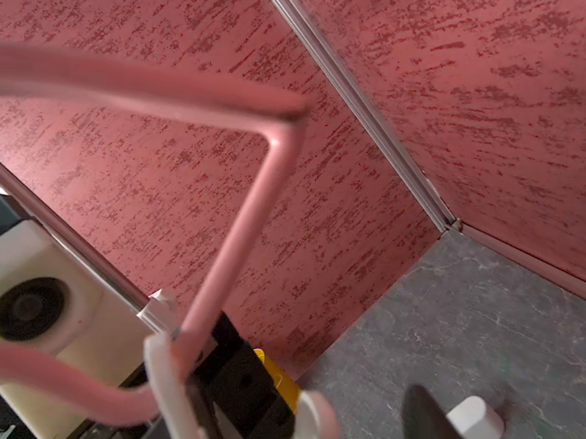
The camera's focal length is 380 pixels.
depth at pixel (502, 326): 0.589 metres
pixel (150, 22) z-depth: 0.679 metres
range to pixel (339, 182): 0.825 metres
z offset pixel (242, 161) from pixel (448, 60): 0.348 metres
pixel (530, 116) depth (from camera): 0.378 metres
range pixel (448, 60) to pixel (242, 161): 0.450 metres
